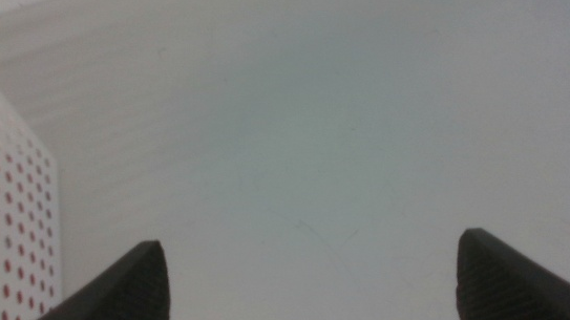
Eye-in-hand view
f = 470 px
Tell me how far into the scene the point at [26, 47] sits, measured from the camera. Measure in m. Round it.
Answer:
0.51 m.
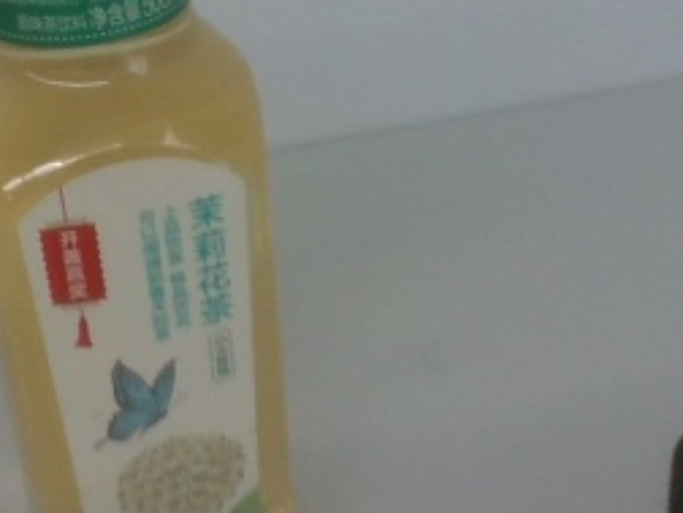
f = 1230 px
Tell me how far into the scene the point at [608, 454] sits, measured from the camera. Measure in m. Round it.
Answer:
0.35 m.
